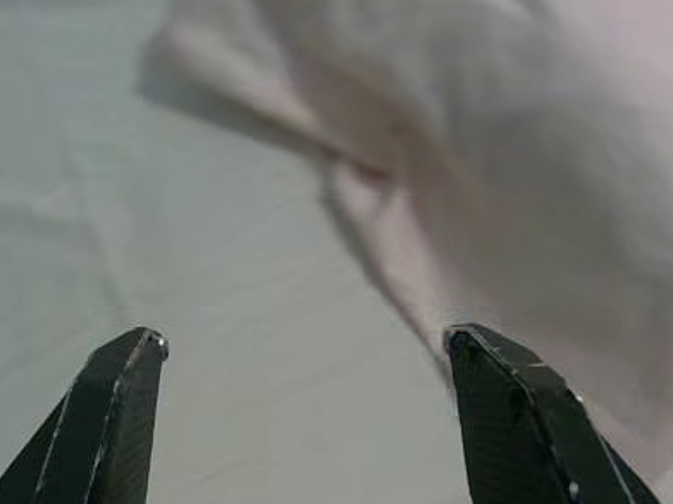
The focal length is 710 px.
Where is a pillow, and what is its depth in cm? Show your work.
Location: (525, 184)
Endpoints: (373, 271), (606, 18)
Span in the image = sqrt((606 - 373)**2 + (271 - 18)**2) = 344 px
Actual span ~ 17.8 cm
Distance from the camera = focal length * actual span / span in the image = 710 * 17.8 / 344 = 36.7 cm
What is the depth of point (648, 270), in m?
0.303
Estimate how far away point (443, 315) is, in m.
0.397
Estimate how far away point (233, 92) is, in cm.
47.9
